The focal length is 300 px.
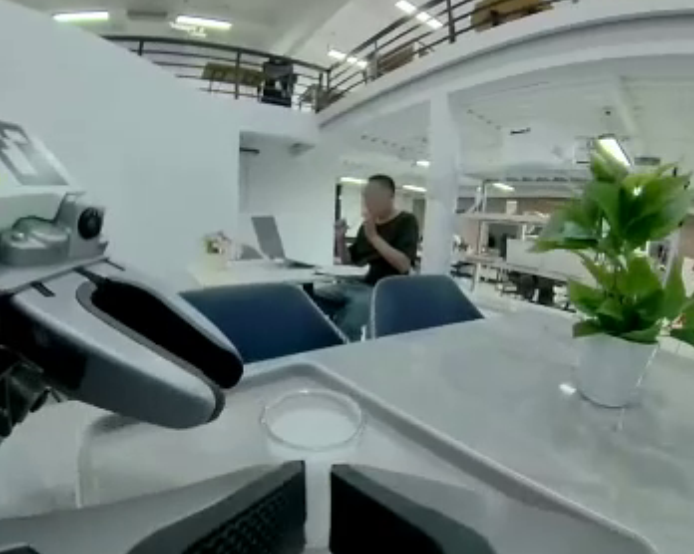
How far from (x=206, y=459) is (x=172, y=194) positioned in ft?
9.324

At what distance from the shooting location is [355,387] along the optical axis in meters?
0.330

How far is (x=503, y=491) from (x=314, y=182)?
250.60 inches

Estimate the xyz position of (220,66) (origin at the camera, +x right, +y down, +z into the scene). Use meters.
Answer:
(-1.835, -3.275, 3.940)

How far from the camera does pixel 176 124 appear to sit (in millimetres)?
2363

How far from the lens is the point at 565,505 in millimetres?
170

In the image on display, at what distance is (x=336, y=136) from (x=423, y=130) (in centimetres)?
140.4

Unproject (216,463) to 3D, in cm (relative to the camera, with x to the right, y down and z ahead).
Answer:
(-11.2, 16.1, 21.6)

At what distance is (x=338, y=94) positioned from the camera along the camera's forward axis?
15.992ft

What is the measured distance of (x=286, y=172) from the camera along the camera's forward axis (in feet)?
18.800

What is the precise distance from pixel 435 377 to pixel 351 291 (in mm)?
1383

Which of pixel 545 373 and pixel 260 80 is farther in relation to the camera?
pixel 260 80

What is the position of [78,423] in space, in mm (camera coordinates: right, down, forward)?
(-305, 161, 240)

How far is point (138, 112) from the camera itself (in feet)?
6.953

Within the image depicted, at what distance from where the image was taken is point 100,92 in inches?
73.68

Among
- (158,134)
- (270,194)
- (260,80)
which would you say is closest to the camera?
(158,134)

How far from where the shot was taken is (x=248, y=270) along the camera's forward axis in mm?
1379

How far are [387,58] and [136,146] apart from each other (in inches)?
135.70

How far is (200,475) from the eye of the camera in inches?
7.86

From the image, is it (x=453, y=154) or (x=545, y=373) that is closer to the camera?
(x=545, y=373)

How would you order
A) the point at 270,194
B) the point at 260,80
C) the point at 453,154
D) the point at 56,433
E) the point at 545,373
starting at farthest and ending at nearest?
the point at 270,194, the point at 260,80, the point at 453,154, the point at 545,373, the point at 56,433

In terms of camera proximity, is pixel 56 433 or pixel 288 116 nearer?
pixel 56 433

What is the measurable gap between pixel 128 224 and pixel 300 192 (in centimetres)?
404.3
